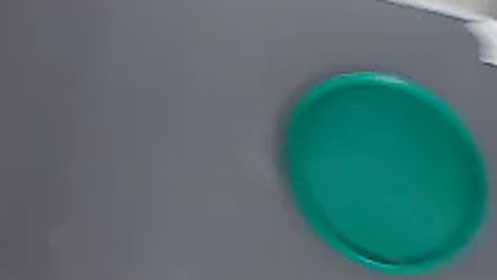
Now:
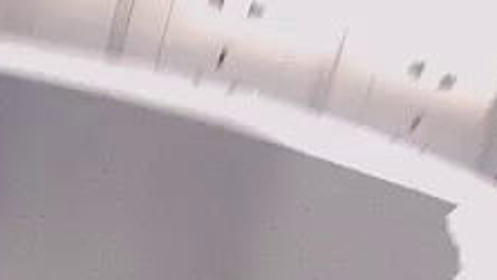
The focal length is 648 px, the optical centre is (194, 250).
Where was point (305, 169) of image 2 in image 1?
[403, 6]
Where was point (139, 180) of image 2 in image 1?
[335, 9]
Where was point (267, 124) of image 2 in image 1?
out of view
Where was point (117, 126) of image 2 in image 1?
out of view
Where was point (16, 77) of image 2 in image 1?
out of view
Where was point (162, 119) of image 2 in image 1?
out of view
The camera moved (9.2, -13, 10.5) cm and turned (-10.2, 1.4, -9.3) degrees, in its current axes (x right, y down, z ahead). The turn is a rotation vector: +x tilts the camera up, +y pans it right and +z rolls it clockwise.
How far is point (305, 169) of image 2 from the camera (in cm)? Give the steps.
Match in image 1: (403, 6)
Lens distortion: too large to triangulate
Depth by eye ≈ 14.7 cm
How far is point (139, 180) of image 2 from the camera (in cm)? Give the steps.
Match in image 1: (335, 9)
Lens distortion: too large to triangulate
Depth by eye ≈ 14.3 cm
